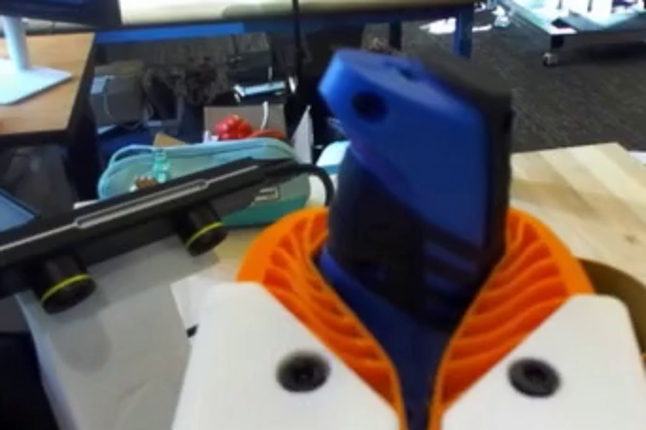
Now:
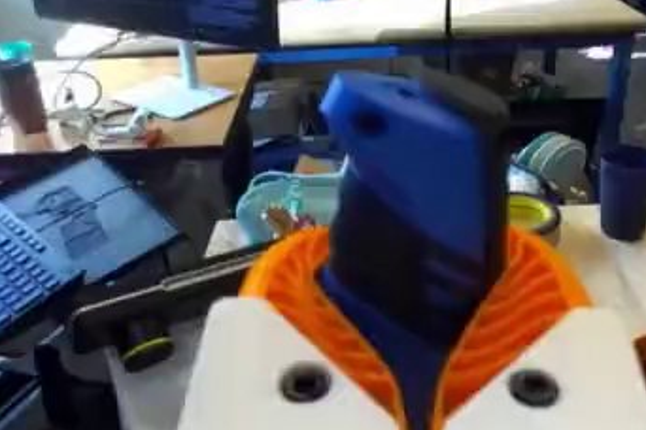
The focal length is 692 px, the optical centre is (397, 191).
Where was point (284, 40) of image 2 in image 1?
[125, 16]
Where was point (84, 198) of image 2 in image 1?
out of view
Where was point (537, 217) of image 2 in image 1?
hidden
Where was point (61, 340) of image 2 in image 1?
out of view
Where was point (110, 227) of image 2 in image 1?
out of view
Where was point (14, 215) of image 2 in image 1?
out of view
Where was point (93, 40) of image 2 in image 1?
out of view
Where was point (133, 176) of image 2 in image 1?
out of view
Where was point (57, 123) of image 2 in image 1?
out of view
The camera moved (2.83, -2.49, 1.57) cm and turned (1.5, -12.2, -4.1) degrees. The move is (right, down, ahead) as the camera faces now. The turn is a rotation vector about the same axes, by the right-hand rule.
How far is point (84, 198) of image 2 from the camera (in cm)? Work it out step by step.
Match in image 1: out of view, so can't triangulate
Estimated depth ~ 101.6 cm
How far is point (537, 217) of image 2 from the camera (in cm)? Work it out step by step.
Match in image 1: hidden, so can't triangulate
Estimated depth ~ 86.4 cm
